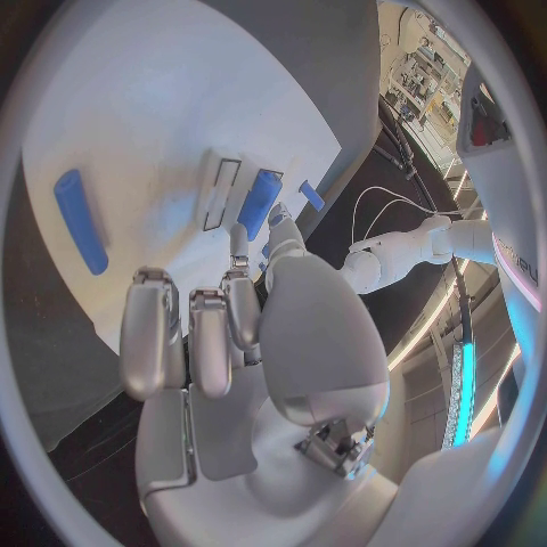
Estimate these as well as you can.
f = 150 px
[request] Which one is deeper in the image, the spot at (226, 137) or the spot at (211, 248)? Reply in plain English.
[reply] The spot at (211, 248) is further.
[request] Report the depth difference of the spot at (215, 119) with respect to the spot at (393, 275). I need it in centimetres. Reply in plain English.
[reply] Roughly -24.2 centimetres.
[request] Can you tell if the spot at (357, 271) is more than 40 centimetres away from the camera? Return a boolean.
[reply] false
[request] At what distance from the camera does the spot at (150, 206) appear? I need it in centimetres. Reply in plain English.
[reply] About 8.0 centimetres from the camera.
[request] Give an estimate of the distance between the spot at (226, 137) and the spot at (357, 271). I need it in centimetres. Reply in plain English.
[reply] 33.9 centimetres
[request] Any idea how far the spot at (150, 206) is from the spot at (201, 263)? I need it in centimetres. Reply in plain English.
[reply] Somewhere around 10.1 centimetres.
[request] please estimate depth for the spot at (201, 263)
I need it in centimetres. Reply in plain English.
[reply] 17.7 centimetres, roughly.
